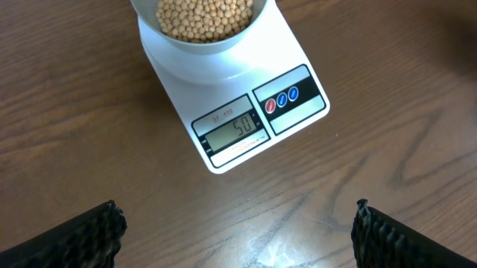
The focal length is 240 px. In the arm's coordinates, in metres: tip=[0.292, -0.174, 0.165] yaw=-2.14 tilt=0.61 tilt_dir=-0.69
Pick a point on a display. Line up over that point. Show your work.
Display: pixel (235, 129)
Going straight down, the gripper lands at: (226, 187)
Gap right in the image ≈ 0.008 m
Gap up in the image ≈ 0.061 m
Image right, in the arm's axes = (cos(yaw), sin(yaw)) = (cos(-2.14), sin(-2.14)) = (-0.539, -0.842)
Image up, in the arm's axes = (-sin(yaw), cos(yaw)) = (0.842, -0.539)
Move = gap right · image right + gap up · image up = 0.008 · (-0.539, -0.842) + 0.061 · (0.842, -0.539) = (0.047, -0.040) m
Target = tip + move = (0.292, -0.174) + (0.047, -0.040) = (0.339, -0.214) m
Distance to move = √(0.047² + (-0.040)²) = 0.062 m
Already lined up (within 0.02 m)? 0.062 ≥ 0.02, so no
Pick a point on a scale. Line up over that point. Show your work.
Scale: pixel (246, 92)
Going straight down, the gripper lands at: (226, 187)
Gap right in the image ≈ 0.018 m
Gap up in the image ≈ 0.100 m
Image right, in the arm's axes = (cos(yaw), sin(yaw)) = (cos(-2.14), sin(-2.14)) = (-0.539, -0.842)
Image up, in the arm's axes = (-sin(yaw), cos(yaw)) = (0.842, -0.539)
Move = gap right · image right + gap up · image up = 0.018 · (-0.539, -0.842) + 0.100 · (0.842, -0.539) = (0.074, -0.069) m
Target = tip + move = (0.292, -0.174) + (0.074, -0.069) = (0.366, -0.243) m
Distance to move = √(0.074² + (-0.069)²) = 0.101 m
Already lined up (within 0.02 m)? 0.101 ≥ 0.02, so no
